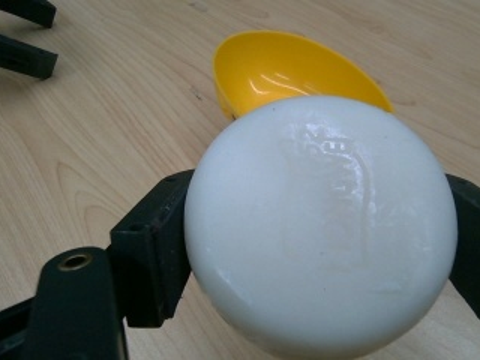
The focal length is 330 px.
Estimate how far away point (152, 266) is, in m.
0.069
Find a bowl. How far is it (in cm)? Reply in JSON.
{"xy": [290, 71], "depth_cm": 21.5}
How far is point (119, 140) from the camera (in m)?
0.233
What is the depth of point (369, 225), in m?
0.071
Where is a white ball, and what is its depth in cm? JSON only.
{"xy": [320, 225], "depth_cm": 7.1}
